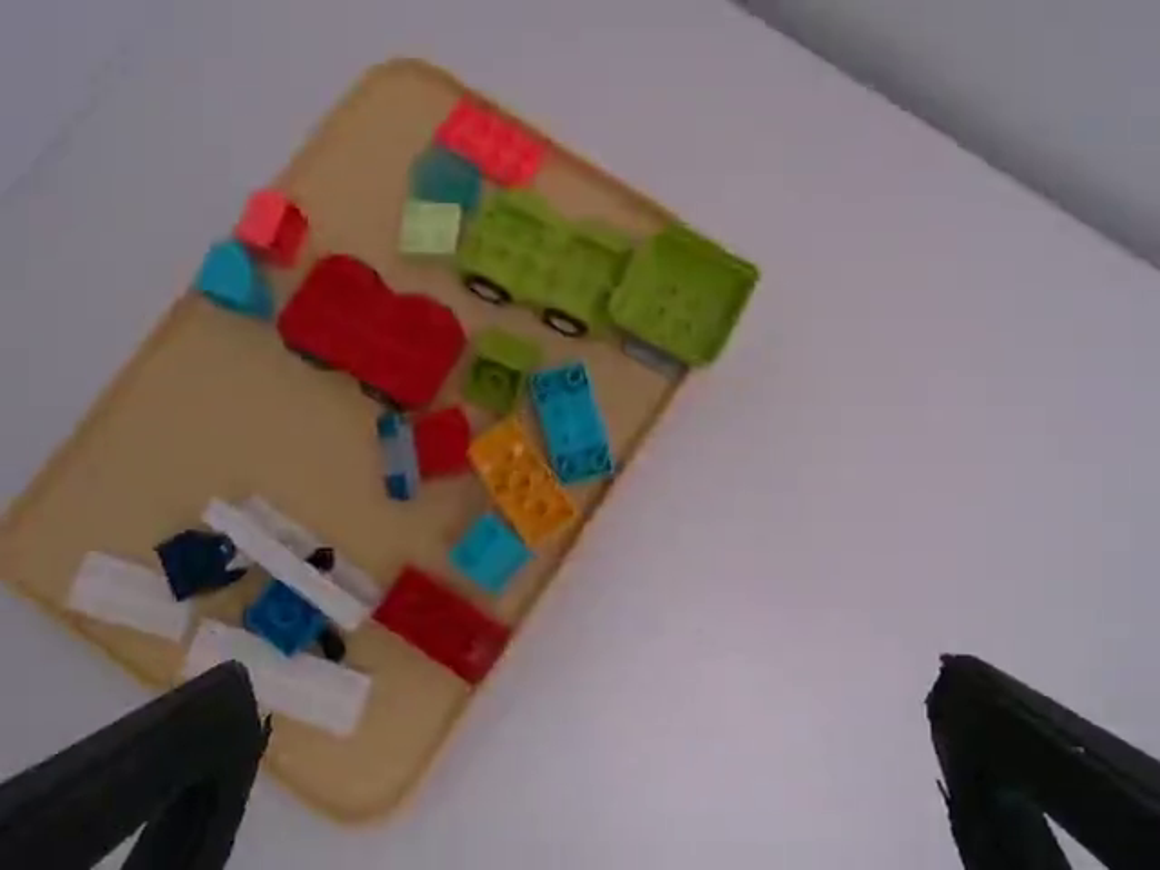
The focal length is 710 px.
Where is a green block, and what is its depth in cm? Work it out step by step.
Position in the image: (504, 357)
Edges: (481, 407), (513, 336)
Size in pixels = sqrt((513 - 481)^2 + (407 - 336)^2) = 78 px
True size: about 4.3 cm
Distance = focal length * true size / size in pixels = 710 * 4.3 / 78 = 39.1 cm
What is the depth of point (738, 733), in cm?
38.4
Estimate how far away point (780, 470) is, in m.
0.408
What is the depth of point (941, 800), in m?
0.382
